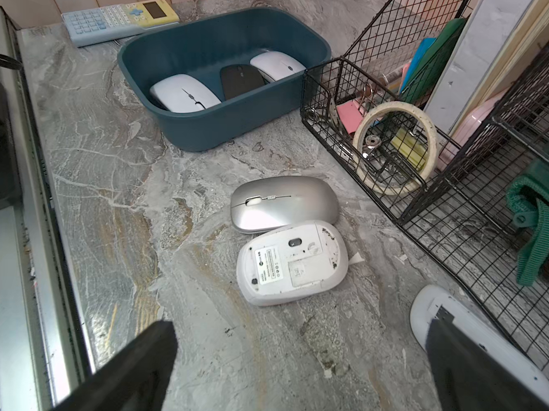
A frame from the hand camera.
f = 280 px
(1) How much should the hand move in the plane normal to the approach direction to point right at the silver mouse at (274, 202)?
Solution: Left: 1.3 inches, down: 2.2 inches
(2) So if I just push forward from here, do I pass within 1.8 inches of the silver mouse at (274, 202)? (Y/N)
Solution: N
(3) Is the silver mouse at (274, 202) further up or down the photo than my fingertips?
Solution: Up
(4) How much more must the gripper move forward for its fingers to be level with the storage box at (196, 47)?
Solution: ~14.1 inches
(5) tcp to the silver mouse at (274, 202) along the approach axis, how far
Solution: ~6.9 inches
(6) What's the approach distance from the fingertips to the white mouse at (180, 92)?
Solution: ~11.8 inches
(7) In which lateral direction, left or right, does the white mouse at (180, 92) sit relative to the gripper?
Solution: Left
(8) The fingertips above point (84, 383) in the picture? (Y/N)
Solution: Y
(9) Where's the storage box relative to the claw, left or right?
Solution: Left
